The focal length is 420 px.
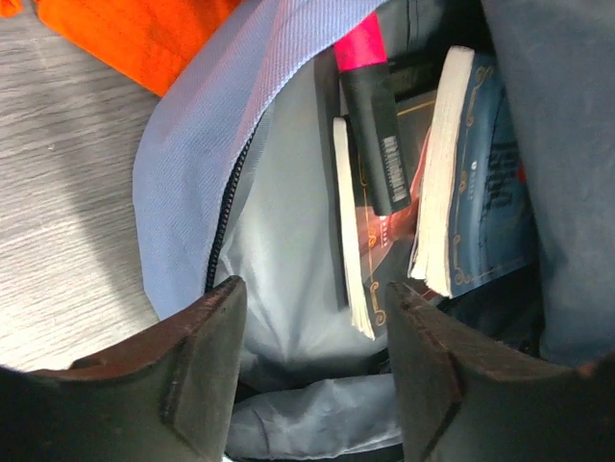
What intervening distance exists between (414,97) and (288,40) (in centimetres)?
13.1

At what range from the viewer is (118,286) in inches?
8.40

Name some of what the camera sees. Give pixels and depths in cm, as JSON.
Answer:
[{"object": "pink cap", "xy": [361, 46], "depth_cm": 19.1}]

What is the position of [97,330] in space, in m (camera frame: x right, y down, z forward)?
(-0.108, 0.051, 0.216)

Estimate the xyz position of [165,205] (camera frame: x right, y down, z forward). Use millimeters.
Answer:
(-59, -11, 177)

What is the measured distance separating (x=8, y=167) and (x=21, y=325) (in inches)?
2.93

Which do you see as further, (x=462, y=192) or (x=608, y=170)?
(x=462, y=192)

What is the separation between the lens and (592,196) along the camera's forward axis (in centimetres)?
18.6

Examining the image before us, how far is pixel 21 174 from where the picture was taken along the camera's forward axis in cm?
17.2

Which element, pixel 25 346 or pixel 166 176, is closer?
pixel 166 176

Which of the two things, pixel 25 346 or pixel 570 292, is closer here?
pixel 25 346

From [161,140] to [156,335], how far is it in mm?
100

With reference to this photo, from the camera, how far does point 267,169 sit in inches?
8.54

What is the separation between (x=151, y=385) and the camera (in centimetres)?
6.7

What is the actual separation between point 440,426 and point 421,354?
18 mm

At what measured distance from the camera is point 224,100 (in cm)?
14.7

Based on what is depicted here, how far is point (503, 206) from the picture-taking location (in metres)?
0.285

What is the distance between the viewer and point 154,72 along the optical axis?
18.1 cm
